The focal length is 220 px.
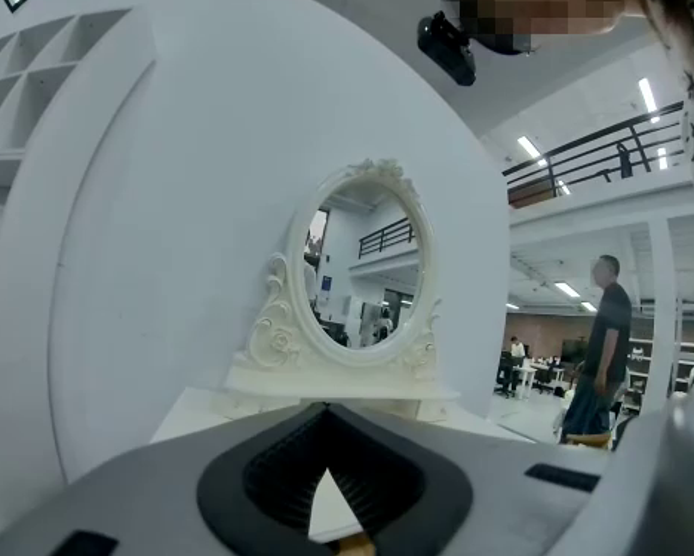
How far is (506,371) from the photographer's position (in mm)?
4492

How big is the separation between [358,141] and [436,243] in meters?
0.48

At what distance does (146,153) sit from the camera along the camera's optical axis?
49.2cm

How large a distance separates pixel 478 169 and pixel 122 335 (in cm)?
165.9

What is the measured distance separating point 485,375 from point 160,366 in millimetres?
1343

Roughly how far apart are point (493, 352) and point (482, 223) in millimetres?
650

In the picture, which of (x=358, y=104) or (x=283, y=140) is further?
(x=358, y=104)

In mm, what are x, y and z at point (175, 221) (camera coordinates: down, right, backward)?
(-169, -478, -526)

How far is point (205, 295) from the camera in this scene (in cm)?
54.6

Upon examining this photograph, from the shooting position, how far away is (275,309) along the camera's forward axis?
57.9 centimetres

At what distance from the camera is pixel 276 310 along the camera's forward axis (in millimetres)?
580

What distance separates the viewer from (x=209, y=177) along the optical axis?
0.57 metres

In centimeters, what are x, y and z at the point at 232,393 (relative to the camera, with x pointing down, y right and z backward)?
(25.5, -25.2, -41.8)

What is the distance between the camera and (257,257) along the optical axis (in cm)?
60.9

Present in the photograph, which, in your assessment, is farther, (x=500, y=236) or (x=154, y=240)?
(x=500, y=236)

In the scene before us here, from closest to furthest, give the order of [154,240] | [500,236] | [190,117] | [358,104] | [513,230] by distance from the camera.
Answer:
[154,240] < [190,117] < [358,104] < [500,236] < [513,230]

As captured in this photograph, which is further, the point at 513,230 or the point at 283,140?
the point at 513,230

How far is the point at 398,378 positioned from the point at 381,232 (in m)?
0.51

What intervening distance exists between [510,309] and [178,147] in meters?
6.61

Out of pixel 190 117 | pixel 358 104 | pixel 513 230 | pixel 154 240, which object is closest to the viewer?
pixel 154 240

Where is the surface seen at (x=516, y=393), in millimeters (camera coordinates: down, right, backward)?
(2633, 4084, -4281)

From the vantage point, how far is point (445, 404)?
24.95 inches

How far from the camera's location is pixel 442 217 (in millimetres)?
906
